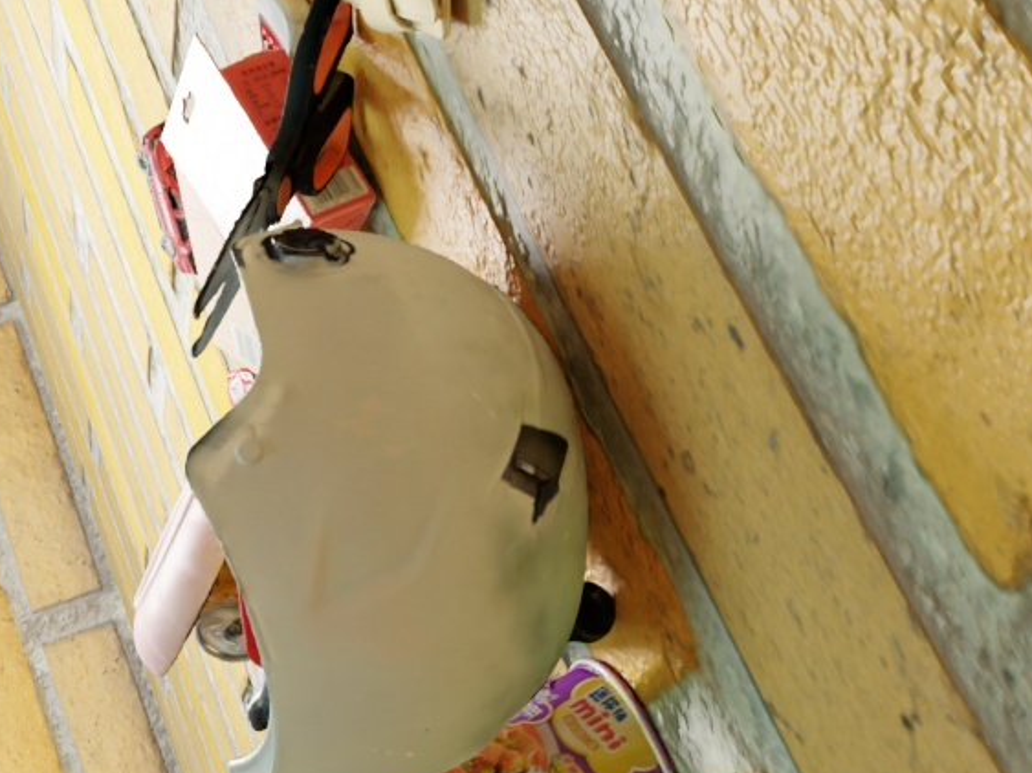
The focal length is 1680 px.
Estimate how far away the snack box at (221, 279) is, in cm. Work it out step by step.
Edge pixels: (224, 166), (242, 366)
Actual span: about 13.9 cm
Span in the image = sqrt((242 - 224)^2 + (366 - 166)^2) = 201 px
Distance from the camera = focal length * actual span / span in the image = 1680 * 13.9 / 201 = 116.2 cm
